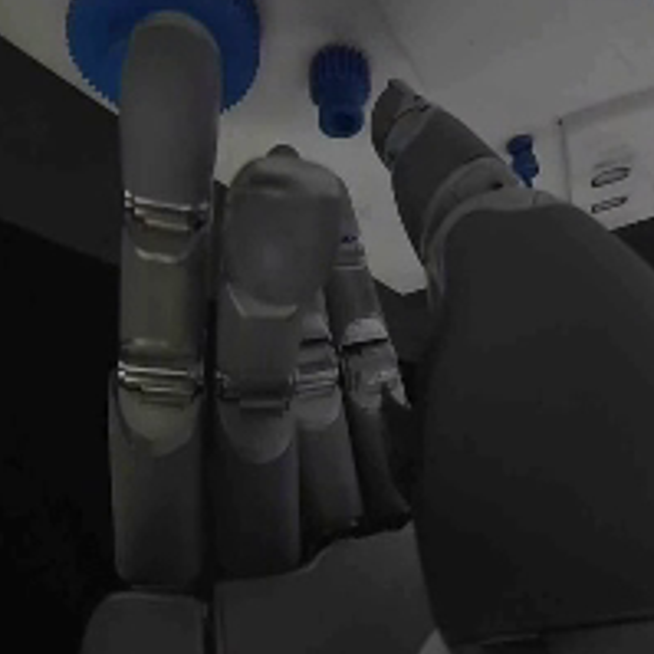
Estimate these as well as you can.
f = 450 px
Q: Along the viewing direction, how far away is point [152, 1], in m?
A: About 0.108m.
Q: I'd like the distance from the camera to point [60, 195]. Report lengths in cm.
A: About 21.7cm.
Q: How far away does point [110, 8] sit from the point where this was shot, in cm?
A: About 10.7cm.
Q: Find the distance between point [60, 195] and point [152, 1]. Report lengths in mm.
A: About 145mm.
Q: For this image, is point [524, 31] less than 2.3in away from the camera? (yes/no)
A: No.
